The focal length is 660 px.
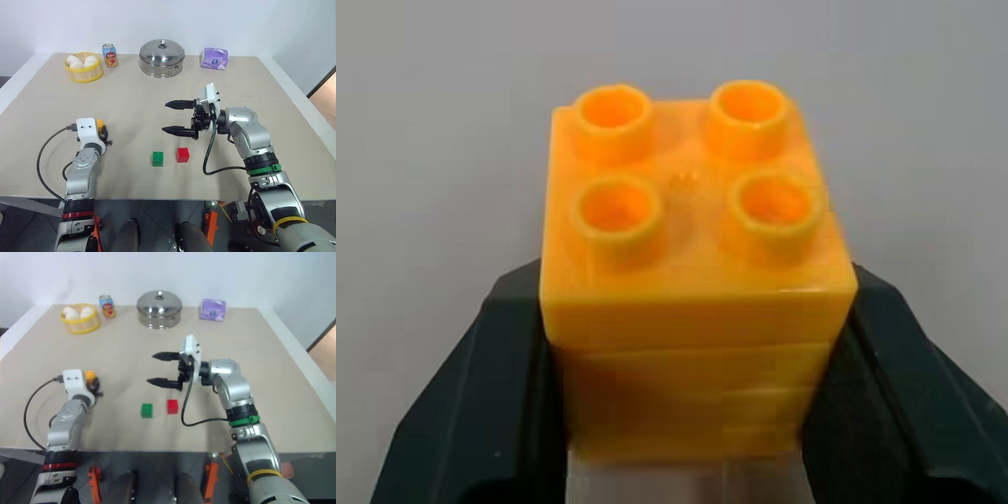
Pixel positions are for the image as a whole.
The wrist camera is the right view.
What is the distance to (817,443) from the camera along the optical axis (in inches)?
3.13

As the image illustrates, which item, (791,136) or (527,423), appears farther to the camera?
(791,136)

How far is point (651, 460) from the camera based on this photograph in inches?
3.23

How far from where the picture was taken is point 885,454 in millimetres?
64

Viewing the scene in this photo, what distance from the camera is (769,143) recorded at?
7.8 centimetres

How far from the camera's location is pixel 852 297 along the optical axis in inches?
2.69

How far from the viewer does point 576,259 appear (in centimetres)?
6.9

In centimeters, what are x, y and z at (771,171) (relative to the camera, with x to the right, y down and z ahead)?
(1.1, -0.9, 7.2)

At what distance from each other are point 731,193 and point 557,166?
22mm

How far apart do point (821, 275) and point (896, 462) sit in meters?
0.019

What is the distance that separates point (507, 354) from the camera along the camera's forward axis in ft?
0.212

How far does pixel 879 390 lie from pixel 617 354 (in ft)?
0.088

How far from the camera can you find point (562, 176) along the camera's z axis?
0.252ft

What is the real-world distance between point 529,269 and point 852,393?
0.128 ft

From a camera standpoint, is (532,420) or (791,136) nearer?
(532,420)

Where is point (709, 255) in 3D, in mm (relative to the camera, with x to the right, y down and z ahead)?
(4, 0, 69)
